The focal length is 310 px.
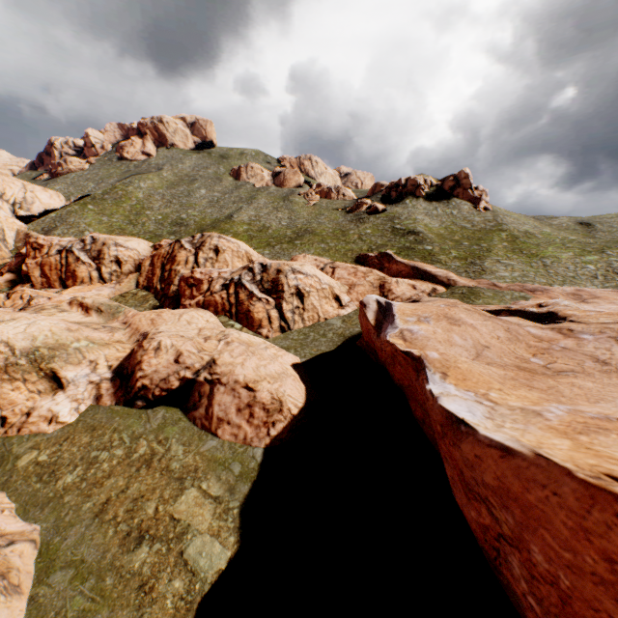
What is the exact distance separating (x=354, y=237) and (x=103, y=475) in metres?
52.7

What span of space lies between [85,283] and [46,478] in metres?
34.0

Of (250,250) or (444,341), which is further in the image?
(250,250)

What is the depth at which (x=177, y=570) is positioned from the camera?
12.9 meters

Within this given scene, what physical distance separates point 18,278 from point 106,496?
47414 millimetres

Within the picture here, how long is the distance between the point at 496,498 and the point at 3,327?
30.6 meters

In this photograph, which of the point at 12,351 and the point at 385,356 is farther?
the point at 12,351

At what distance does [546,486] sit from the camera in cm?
722

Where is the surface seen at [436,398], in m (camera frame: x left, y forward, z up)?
(-4.51, 10.88, -3.15)

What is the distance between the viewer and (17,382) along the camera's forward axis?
2105 centimetres

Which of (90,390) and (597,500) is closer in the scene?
(597,500)

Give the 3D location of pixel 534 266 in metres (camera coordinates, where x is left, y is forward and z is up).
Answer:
(-30.21, 41.41, 5.76)

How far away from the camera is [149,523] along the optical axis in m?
14.8

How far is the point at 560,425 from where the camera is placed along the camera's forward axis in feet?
30.5

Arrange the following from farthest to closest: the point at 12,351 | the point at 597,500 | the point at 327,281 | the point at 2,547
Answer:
the point at 327,281, the point at 12,351, the point at 2,547, the point at 597,500

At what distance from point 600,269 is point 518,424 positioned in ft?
141

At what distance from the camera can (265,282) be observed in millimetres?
33375

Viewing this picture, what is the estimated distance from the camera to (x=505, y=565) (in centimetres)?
859

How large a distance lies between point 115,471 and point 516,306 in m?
31.9

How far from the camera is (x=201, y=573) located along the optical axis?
41.9 feet

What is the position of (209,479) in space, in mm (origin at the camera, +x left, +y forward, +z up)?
(5407, 16719, -9221)

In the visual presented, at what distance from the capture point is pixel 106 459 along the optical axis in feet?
59.6

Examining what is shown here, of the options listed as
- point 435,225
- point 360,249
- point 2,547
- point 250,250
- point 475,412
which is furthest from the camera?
point 435,225
